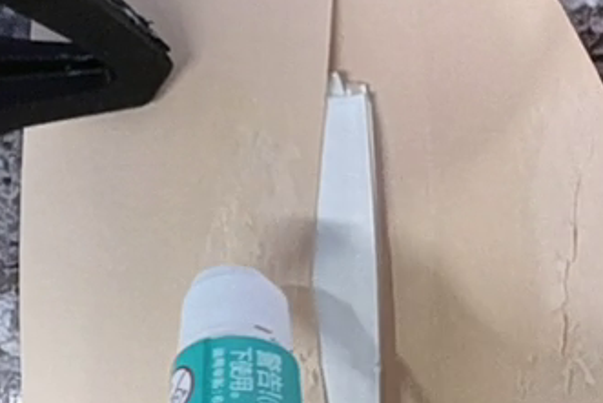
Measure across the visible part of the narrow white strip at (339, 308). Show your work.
Actual size ≈ 1.4 cm
Edges: (316, 309), (378, 308)
Apparent size = √((378 − 316)² + (309 − 308)²) = 62 px
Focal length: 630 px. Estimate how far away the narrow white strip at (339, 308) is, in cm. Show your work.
Distance from the camera = focal length × actual size / apparent size = 630 × 1.4 / 62 = 14.2 cm
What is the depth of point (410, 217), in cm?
13.9
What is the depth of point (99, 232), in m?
0.162
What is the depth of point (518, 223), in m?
0.131
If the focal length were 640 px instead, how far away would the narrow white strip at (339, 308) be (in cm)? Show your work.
Distance from the camera = focal length × actual size / apparent size = 640 × 1.4 / 62 = 14.5 cm
